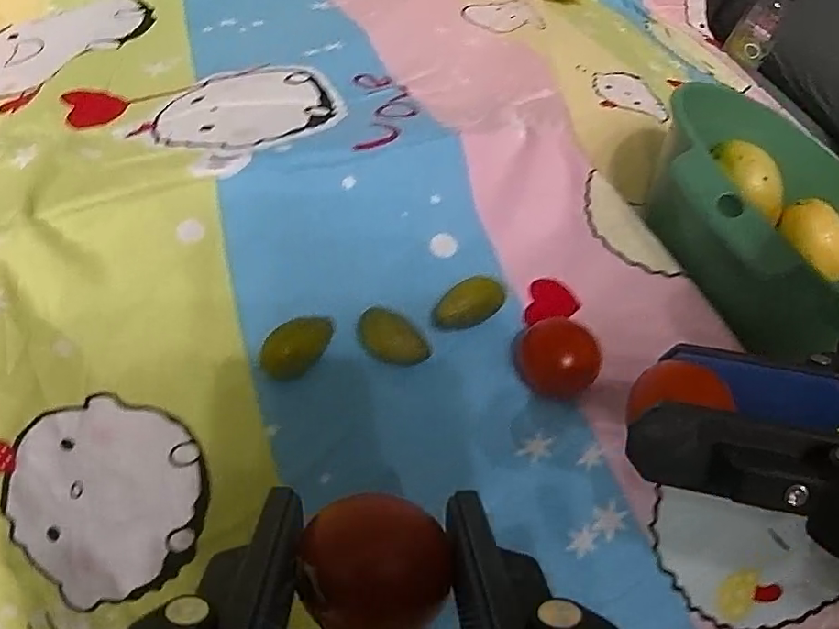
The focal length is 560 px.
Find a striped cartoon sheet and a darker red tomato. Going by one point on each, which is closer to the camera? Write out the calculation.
Striped cartoon sheet: at (111, 93), depth ≈ 28.0 cm
Darker red tomato: at (559, 358), depth ≈ 20.3 cm
Depths: 20.3 < 28.0
Closer: darker red tomato
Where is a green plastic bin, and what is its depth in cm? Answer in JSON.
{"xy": [763, 289], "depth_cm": 18.8}
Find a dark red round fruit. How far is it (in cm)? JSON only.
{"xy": [370, 553], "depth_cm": 9.8}
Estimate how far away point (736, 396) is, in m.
0.124
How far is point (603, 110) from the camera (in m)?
0.357
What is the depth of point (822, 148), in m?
0.272
